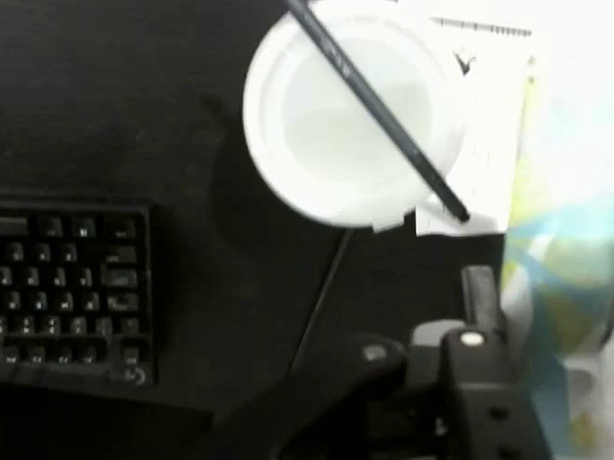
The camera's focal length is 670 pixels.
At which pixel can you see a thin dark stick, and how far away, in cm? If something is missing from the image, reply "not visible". (358, 83), 30.0 centimeters
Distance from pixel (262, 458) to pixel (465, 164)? 46.7 centimeters.
